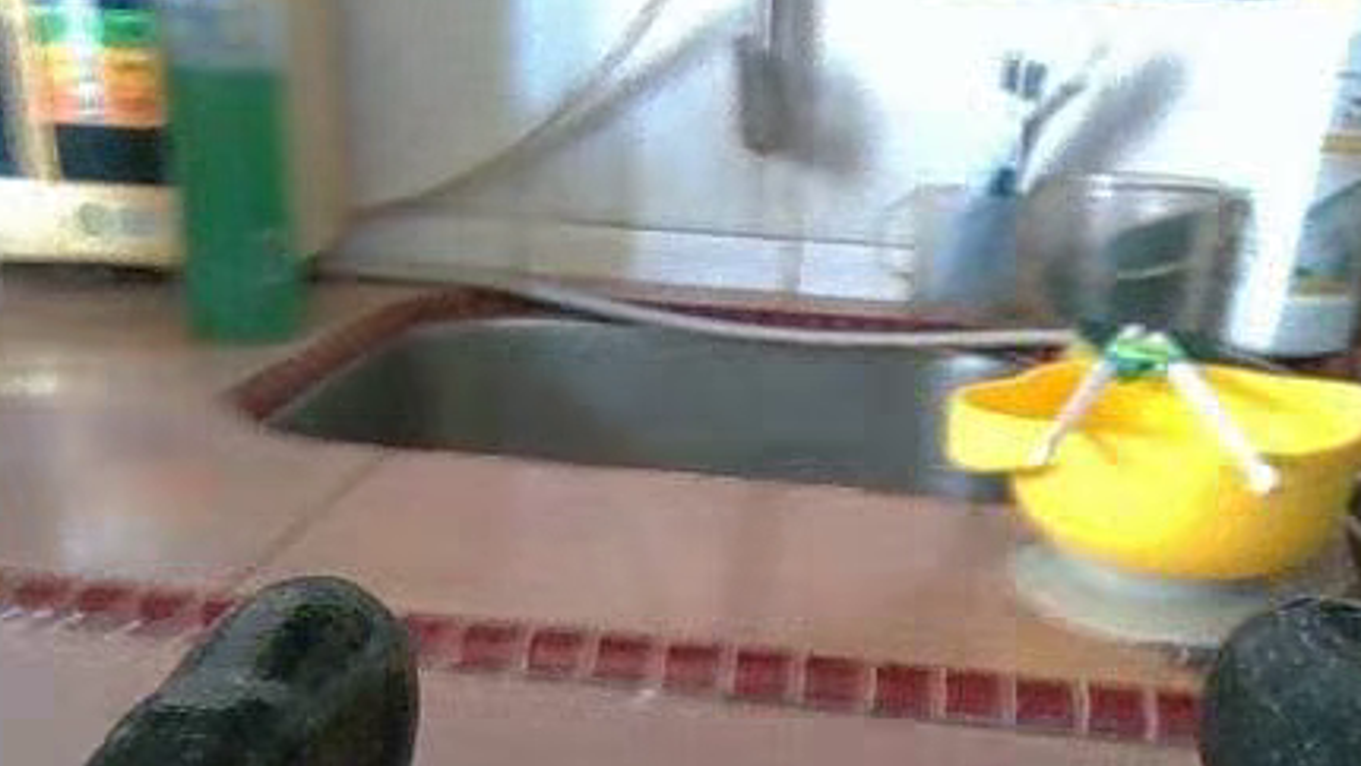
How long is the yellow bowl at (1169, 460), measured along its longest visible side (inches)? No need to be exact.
5 inches
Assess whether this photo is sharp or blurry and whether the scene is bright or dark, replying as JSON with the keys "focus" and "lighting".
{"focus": "blurry", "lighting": "bright"}
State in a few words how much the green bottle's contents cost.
Can't tell from the photo.
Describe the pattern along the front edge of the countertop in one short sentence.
A row of small red tiles with pale lines between them runs along the edge.
